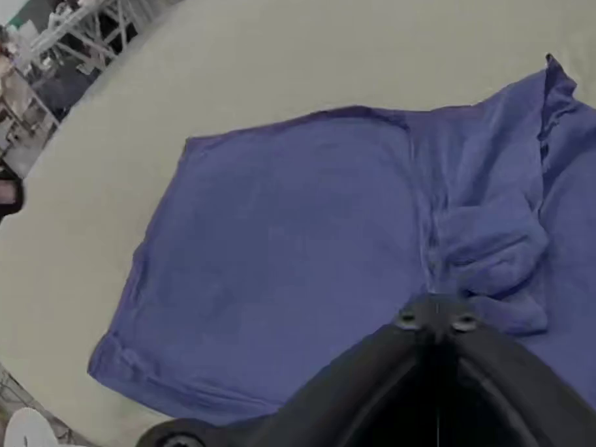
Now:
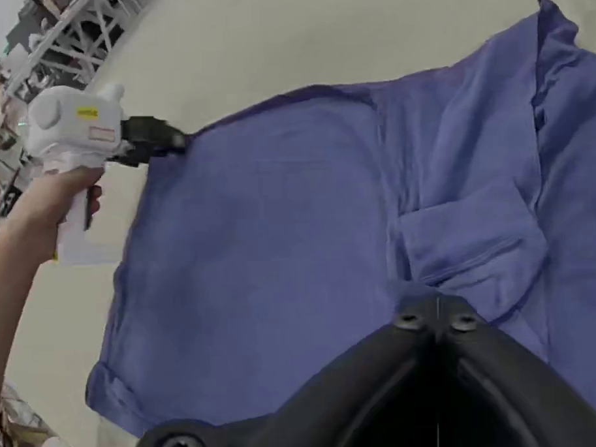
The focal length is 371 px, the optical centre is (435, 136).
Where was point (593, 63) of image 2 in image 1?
[586, 112]
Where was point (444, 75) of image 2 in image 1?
[468, 111]
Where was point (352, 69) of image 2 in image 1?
[385, 98]
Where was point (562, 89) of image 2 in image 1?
[562, 129]
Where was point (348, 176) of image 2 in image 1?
[382, 183]
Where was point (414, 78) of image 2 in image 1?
[442, 112]
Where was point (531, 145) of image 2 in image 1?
[536, 168]
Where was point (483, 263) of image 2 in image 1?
[497, 252]
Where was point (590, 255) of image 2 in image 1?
[580, 250]
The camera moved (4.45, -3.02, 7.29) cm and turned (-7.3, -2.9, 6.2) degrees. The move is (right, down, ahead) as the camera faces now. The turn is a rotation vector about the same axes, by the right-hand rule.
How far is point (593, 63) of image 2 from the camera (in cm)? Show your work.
In image 1: (586, 112)
Lens distortion: too large to triangulate
Depth by eye ≈ 28.0 cm
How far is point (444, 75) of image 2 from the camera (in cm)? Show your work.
In image 1: (468, 111)
Lens distortion: small
Corrected for the turn = (468, 111) rotated by (7.3, 2.9, -6.2) degrees = (482, 58)
Parallax in x = 482 - 444 = 38 px
Pixels from centre = 482 - 435 = 47 px
Depth = (focal length × move right - pixels from centre × move ahead) / parallax = (371 × 4.45 - 47 × 7.29) / 38 = (1650.95 - 342.63) / 38 = 1308.32 / 38 = 34.4 cm
